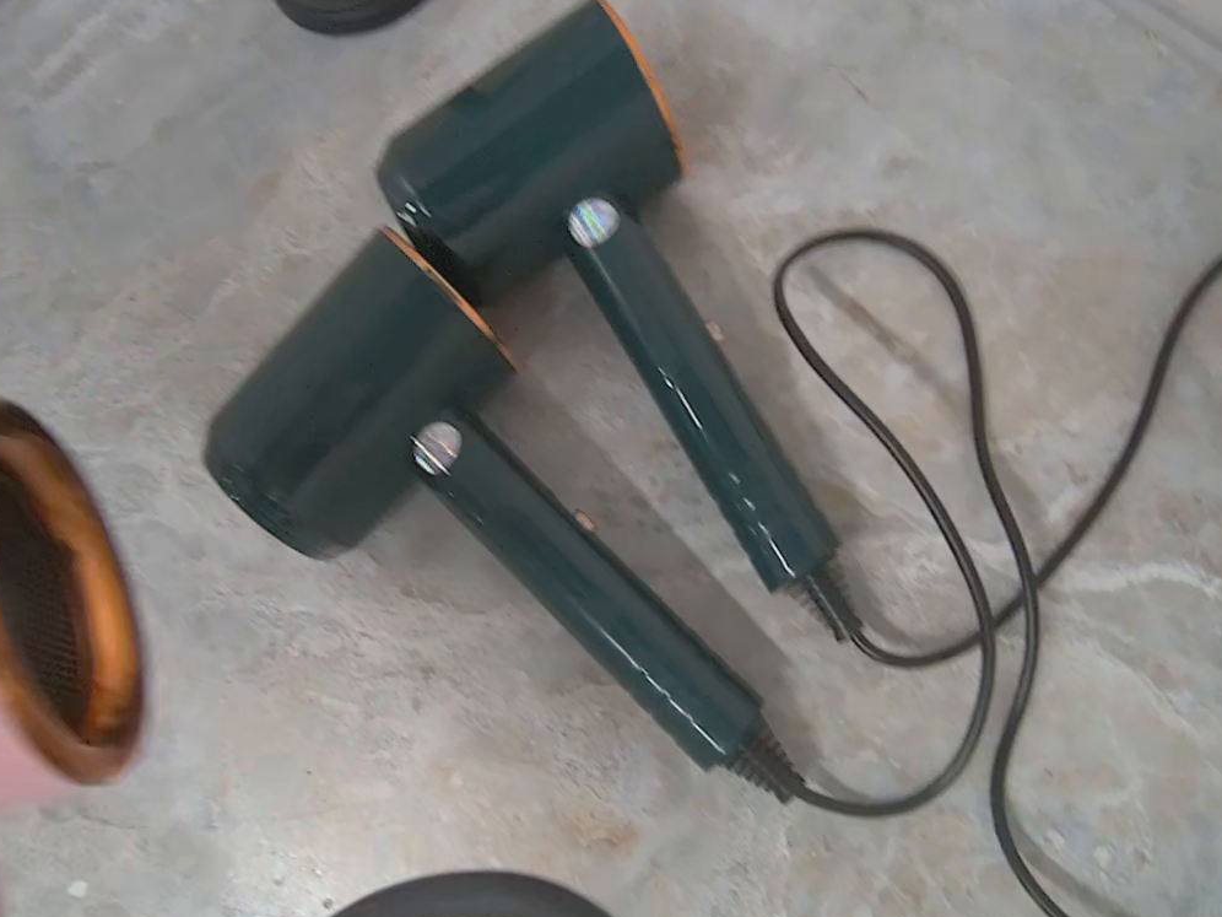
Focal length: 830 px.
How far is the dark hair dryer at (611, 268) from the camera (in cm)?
31.4
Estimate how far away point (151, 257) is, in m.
0.430
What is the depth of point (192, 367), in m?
0.411
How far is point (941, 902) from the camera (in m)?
0.302
